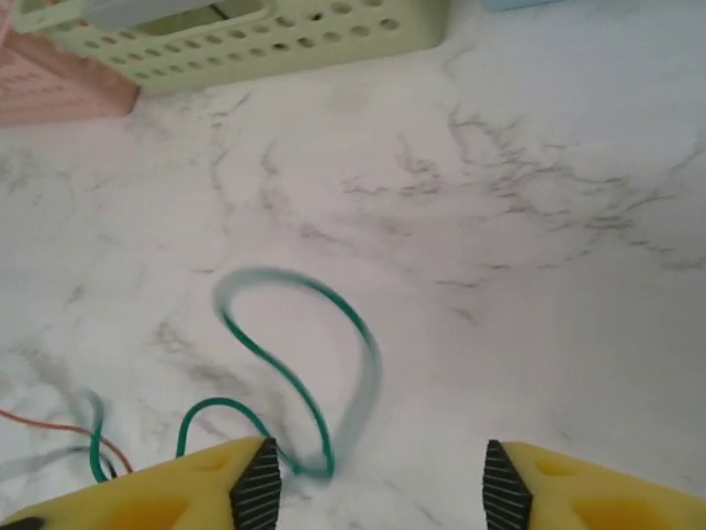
Say how far the surface at (287, 46) is from the surface at (669, 326). Round it.
=> 8 inches.
Say how far the surface at (311, 348) is from the surface at (19, 407). Round it.
=> 8 inches.
Say how far the surface at (657, 130) is from the surface at (42, 201). Round it.
=> 15 inches.
Would the surface at (311, 348) be more than 5 inches from the camera in this shot? True or false?
=> True.
From the camera, how far is the surface at (669, 326)? Round it.
=> 6 inches.
